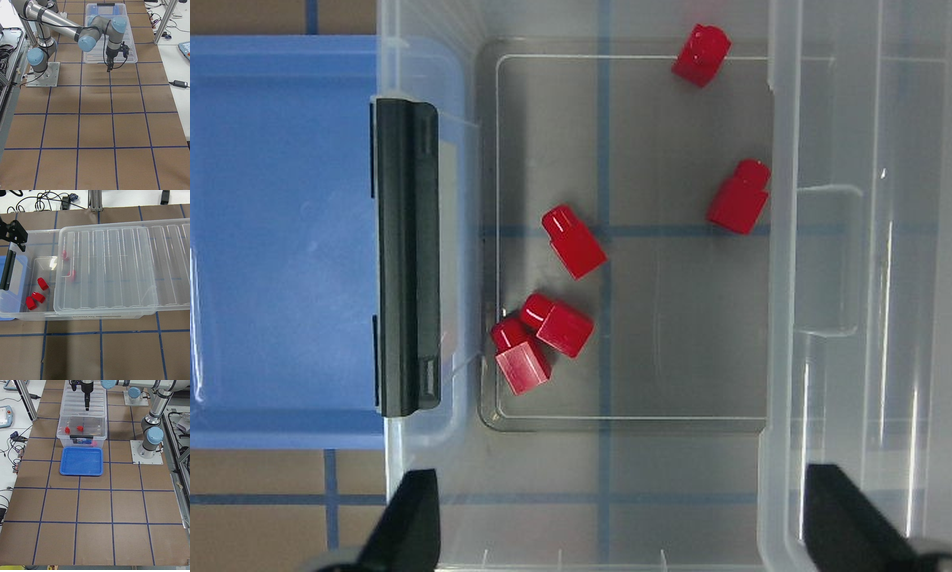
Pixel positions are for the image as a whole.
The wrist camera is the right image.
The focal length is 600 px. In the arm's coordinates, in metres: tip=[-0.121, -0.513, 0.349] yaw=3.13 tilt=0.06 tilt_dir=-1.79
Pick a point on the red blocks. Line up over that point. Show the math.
Red blocks: at (573, 239)
Where the gripper would land: (584, 307)
Gap right in the image: about -0.009 m
Gap up in the image: about 0.058 m
Image right, in the arm's axes = (cos(yaw), sin(yaw)) = (cos(3.13), sin(3.13)) = (-1.000, 0.012)
Image up, in the arm's axes = (-sin(yaw), cos(yaw)) = (-0.012, -1.000)
Move = gap right * image right + gap up * image up = -0.009 * (-1.000, 0.012) + 0.058 * (-0.012, -1.000) = (0.008, -0.058) m
Goal = tip + move = (-0.121, -0.513) + (0.008, -0.058) = (-0.113, -0.571) m
Distance to move = sqrt(0.008^2 + (-0.058)^2) = 0.059 m
Already lined up (within 0.02 m)? 0.059 >= 0.02, so no
